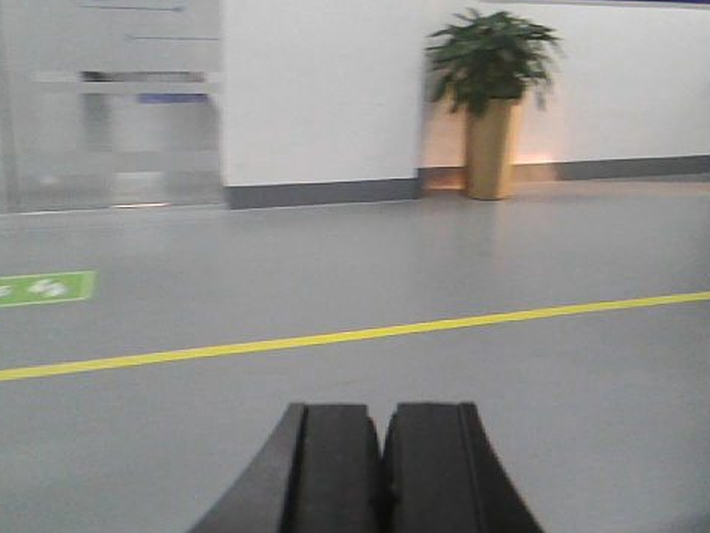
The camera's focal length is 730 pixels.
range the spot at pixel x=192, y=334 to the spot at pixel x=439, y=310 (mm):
880
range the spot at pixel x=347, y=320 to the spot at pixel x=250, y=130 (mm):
1581
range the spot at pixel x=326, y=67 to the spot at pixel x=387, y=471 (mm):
3773
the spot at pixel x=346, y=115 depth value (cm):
388
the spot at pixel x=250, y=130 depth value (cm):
372
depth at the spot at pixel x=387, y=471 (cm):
11
